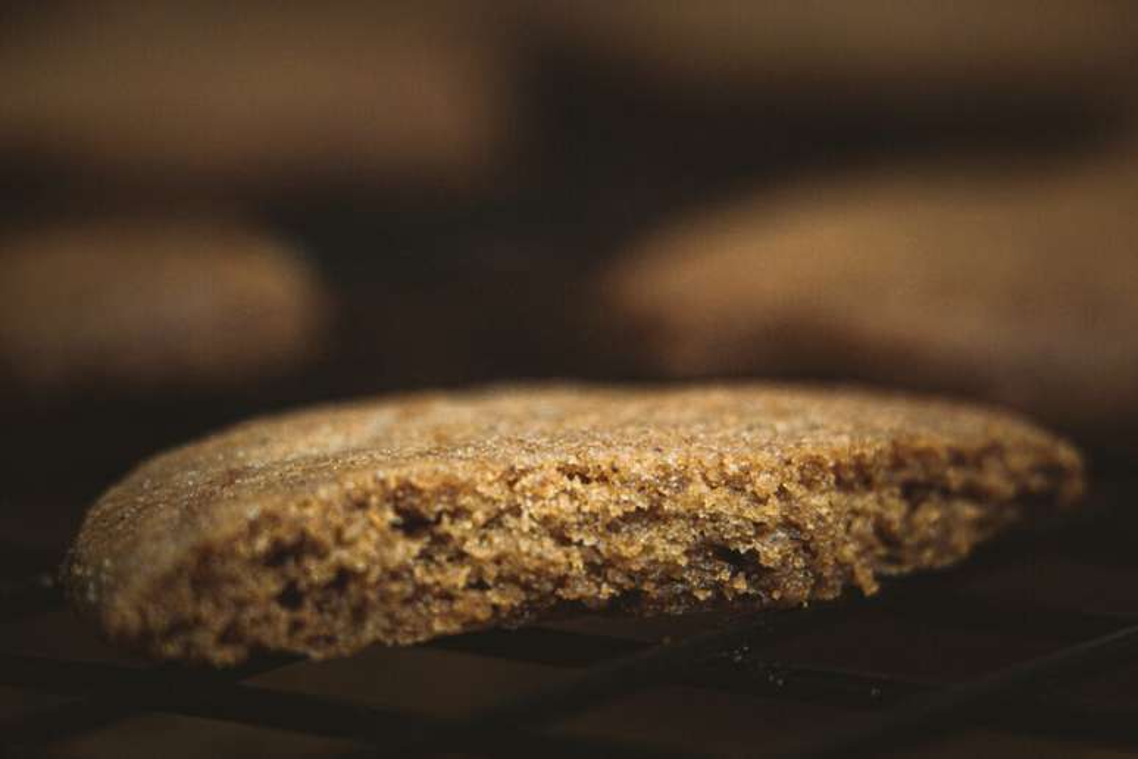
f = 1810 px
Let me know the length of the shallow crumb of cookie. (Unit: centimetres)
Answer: 6
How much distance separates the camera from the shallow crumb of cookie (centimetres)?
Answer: 11
